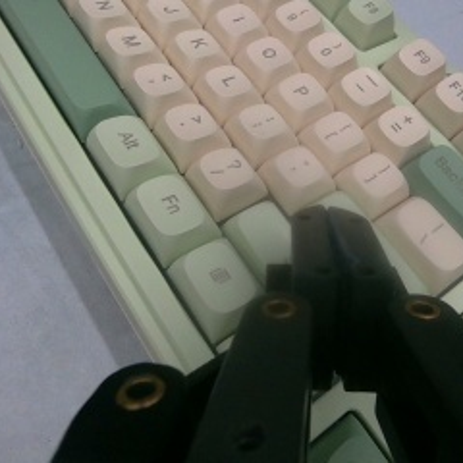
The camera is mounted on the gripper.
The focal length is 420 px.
[request] how long is the backslash key actually, not in the image
[a] 0.8 centimeters [b] 2.6 centimeters [c] 1.4 centimeters [d] 4.6 centimeters
[reply] b
